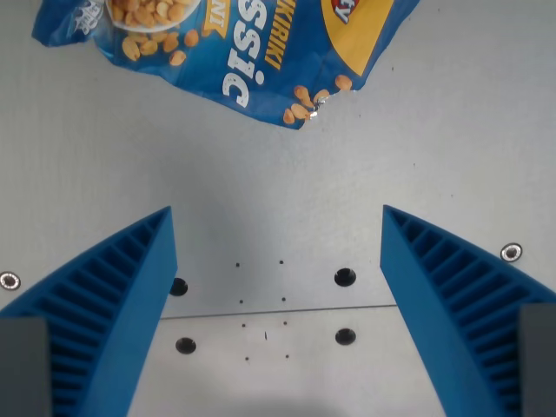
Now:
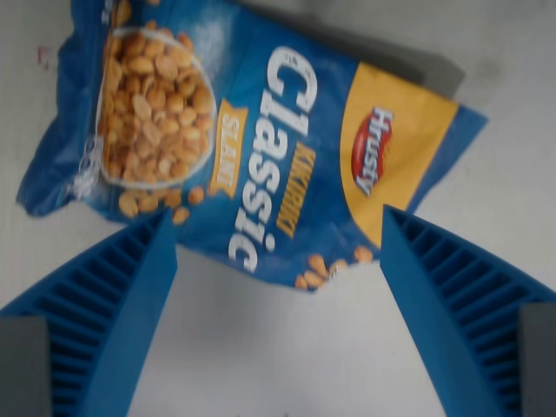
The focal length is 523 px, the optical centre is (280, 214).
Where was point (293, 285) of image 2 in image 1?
[281, 119]
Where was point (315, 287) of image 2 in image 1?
[302, 119]
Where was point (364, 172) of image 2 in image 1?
[342, 2]
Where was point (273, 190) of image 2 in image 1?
[261, 27]
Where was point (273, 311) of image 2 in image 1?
[266, 158]
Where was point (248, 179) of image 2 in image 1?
[238, 18]
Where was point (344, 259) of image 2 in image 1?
[326, 89]
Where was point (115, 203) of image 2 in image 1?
[118, 47]
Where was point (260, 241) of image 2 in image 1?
[250, 77]
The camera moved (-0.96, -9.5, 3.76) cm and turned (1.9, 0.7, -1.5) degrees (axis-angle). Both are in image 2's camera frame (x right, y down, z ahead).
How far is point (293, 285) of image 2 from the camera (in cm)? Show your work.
Match in image 1: (281, 119)
Lens distortion: small
Corrected for the turn = (281, 119) rotated by (-1.9, -0.7, 1.5) degrees = (277, 137)
Disparity in y = 137 - 285 = -148 px
Pixels from centre = 137 - 214 = -77 px
Depth = (focal length · move down - pixels from centre · move ahead) / disparity = (523 · (-9.5) - (-77) · 3.76) / (-148) = (-4968.5 - (-289.52)) / (-148) = -4678.98 / (-148) = 31.6 cm
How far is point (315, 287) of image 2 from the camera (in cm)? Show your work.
Match in image 1: (302, 119)
Lens distortion: small
Corrected for the turn = (302, 119) rotated by (-1.9, -0.7, 1.5) degrees = (298, 137)
Disparity in y = 137 - 287 = -150 px
Pixels from centre = 137 - 214 = -77 px
Depth = (focal length · move down - pixels from centre · move ahead) / disparity = (523 · (-9.5) - (-77) · 3.76) / (-150) = (-4968.5 - (-289.52)) / (-150) = -4678.98 / (-150) = 31.2 cm
